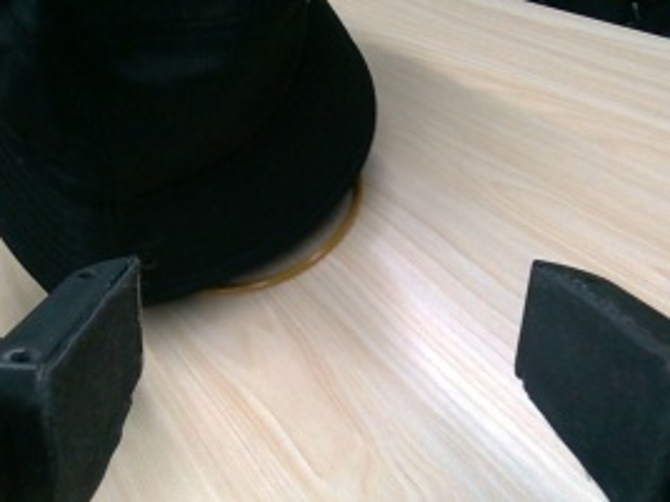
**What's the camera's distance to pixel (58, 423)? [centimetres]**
Approx. 6.3 cm

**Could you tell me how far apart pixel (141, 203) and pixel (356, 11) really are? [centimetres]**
Approx. 35.5 cm

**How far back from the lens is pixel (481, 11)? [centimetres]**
Approx. 47.0 cm

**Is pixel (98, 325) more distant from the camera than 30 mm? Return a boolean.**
True

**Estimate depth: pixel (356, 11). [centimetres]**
Approx. 51.5 cm

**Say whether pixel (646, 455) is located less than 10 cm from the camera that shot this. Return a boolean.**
True

